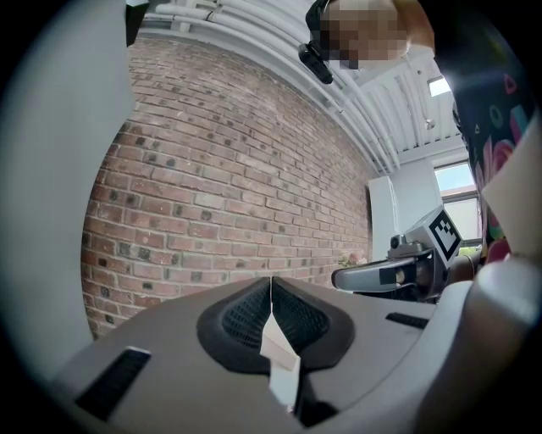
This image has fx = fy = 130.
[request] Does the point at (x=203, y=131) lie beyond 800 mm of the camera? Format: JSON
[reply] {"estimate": false}
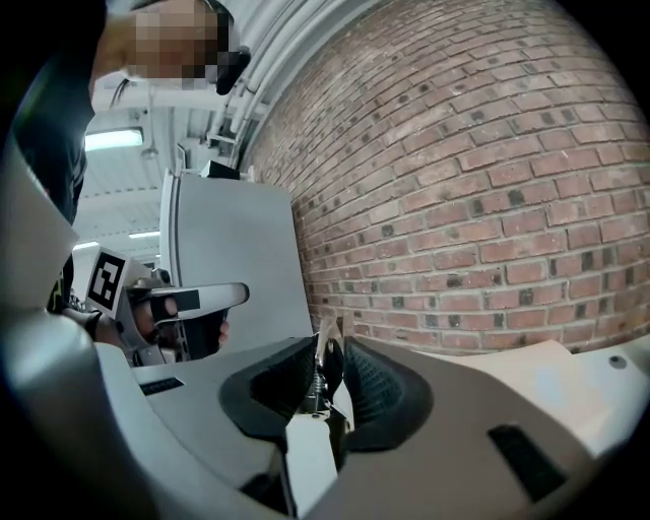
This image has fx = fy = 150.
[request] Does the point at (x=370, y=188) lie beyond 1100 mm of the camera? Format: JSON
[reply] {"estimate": false}
